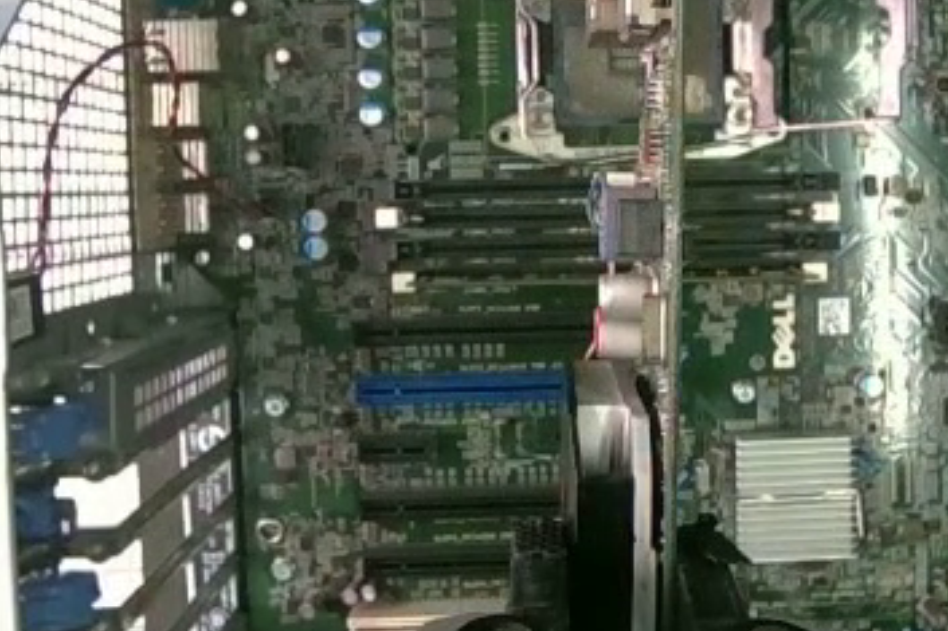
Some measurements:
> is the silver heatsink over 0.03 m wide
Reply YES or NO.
YES
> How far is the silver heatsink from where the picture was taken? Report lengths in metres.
0.373
